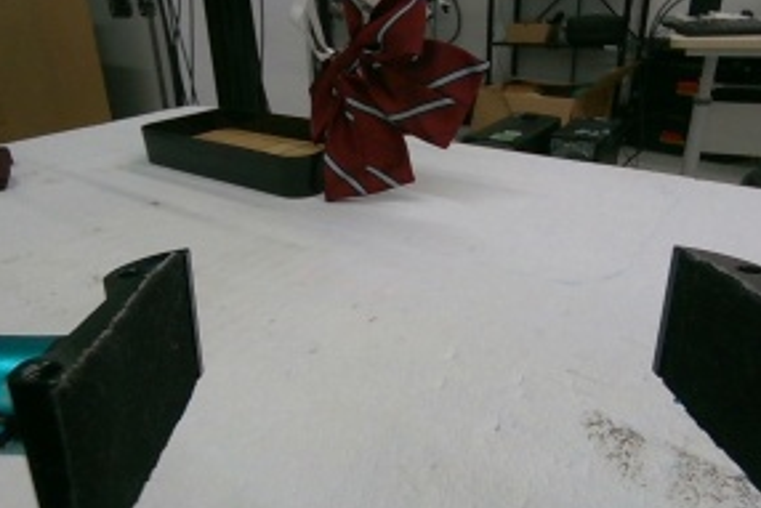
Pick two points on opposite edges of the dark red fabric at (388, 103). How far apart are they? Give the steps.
Actual span: about 12.9 cm
Opposite edges: (353, 196), (427, 5)
Span in pixels = sqrt((427 - 353)^2 + (196 - 5)^2) = 205 px
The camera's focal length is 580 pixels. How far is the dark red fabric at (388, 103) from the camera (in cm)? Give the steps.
Distance from the camera = focal length * actual span / span in pixels = 580 * 12.9 / 205 = 36.5 cm
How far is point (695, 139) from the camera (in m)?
1.64
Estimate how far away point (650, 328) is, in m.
0.24
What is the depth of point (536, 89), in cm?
268.7
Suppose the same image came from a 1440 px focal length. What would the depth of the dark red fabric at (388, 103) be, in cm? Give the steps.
Distance from the camera = focal length * actual span / span in pixels = 1440 * 12.9 / 205 = 90.6 cm
